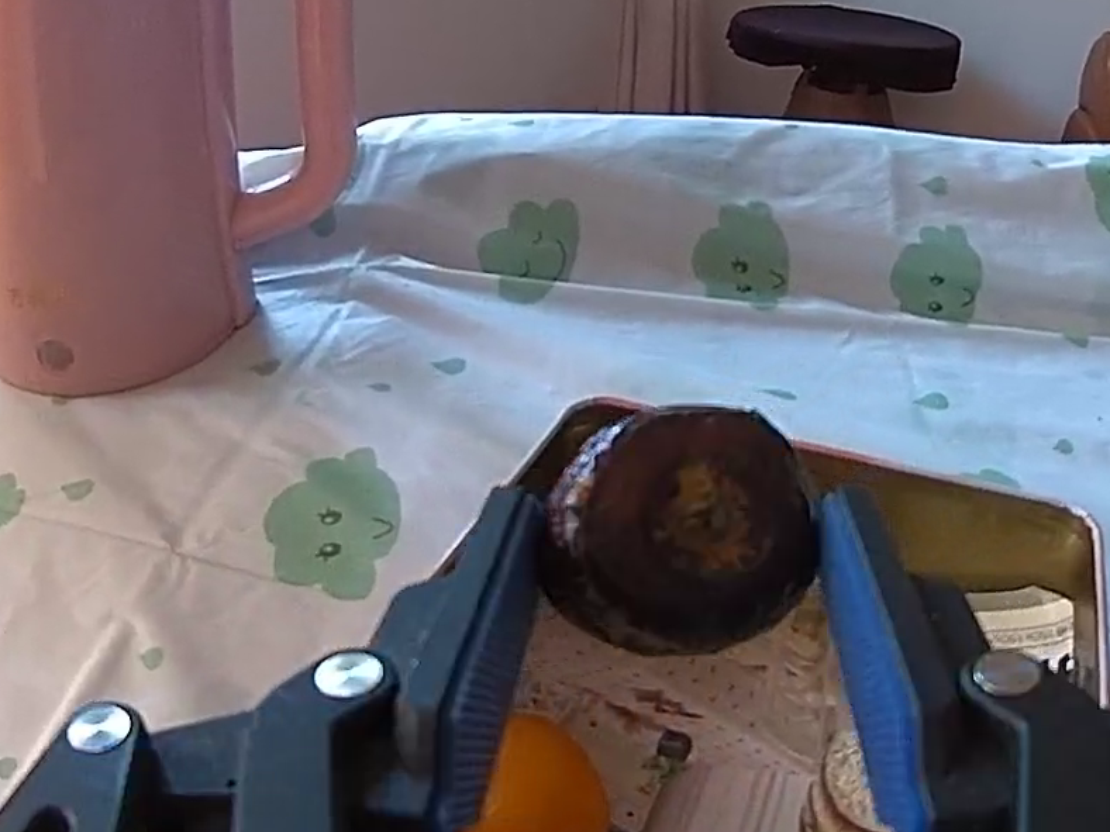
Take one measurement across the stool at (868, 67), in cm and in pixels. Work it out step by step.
Actual size ≈ 55.2 cm
Endpoints: (733, 55), (957, 75)
Size in pixels = √((957 - 733)² + (75 - 55)²) = 225 px
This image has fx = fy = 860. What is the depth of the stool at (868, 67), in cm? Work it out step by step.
Depth = focal length · actual size / size in pixels = 860 · 55.2 / 225 = 211.0 cm
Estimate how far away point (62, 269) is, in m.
0.27
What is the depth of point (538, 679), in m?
0.20
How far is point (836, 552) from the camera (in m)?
0.11
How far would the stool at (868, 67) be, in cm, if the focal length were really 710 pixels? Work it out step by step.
Depth = focal length · actual size / size in pixels = 710 · 55.2 / 225 = 174.2 cm
